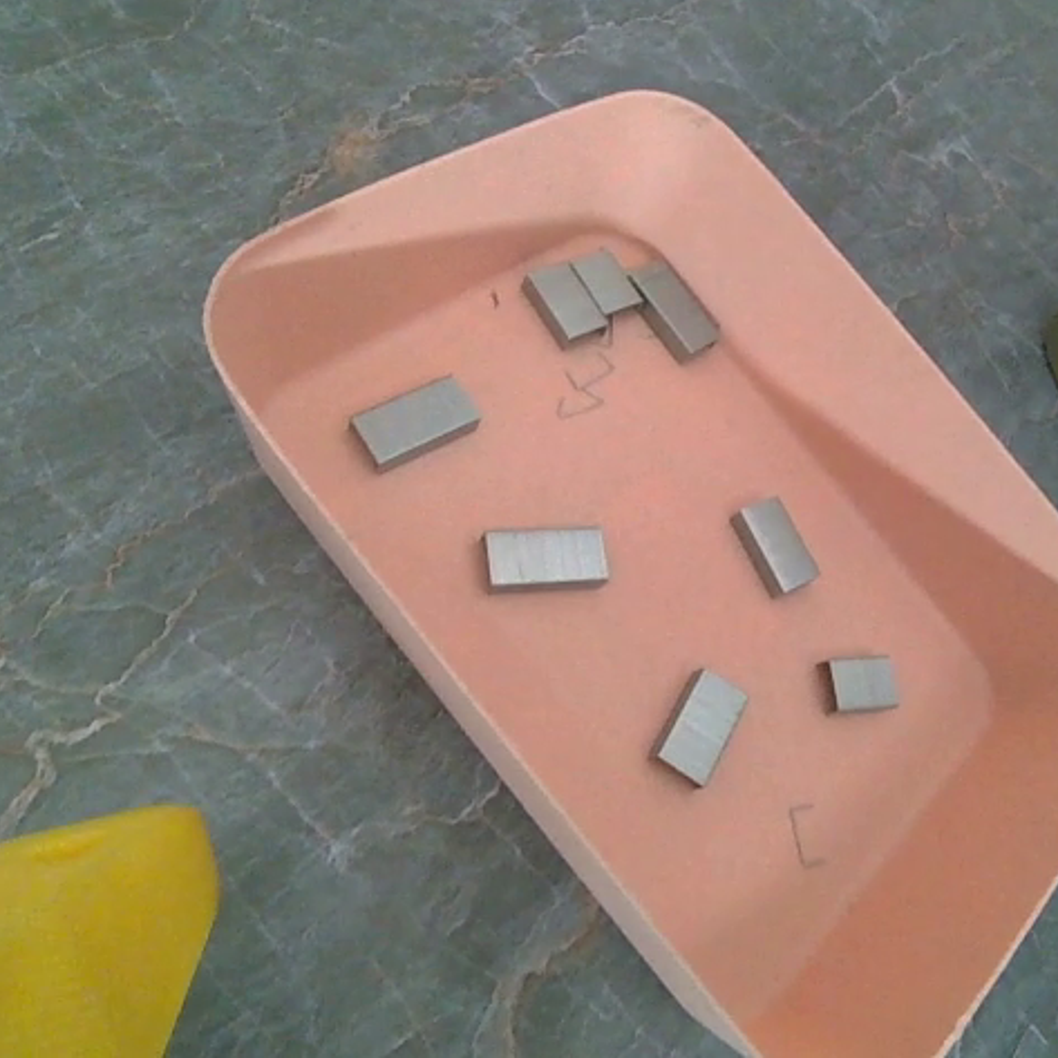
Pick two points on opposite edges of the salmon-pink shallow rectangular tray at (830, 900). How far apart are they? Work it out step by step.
Real span ≈ 18.6 cm
Opposite edges: (402, 172), (1016, 942)
Span in the image = √((1016 − 402)² + (942 − 172)²) = 985 px
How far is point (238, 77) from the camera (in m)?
0.21
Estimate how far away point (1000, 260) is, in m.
0.30
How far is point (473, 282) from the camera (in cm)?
21.4
